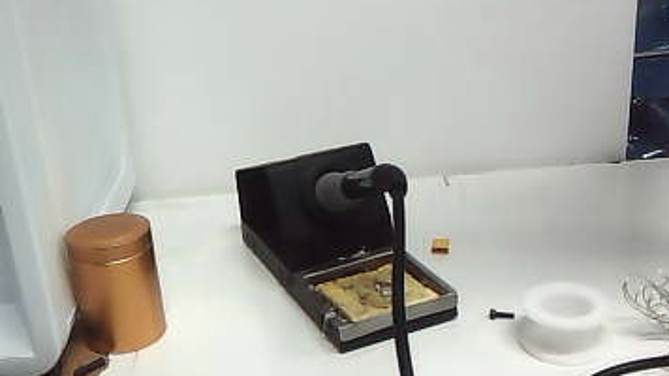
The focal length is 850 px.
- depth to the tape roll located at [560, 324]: 0.427m
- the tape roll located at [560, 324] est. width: 0.042m
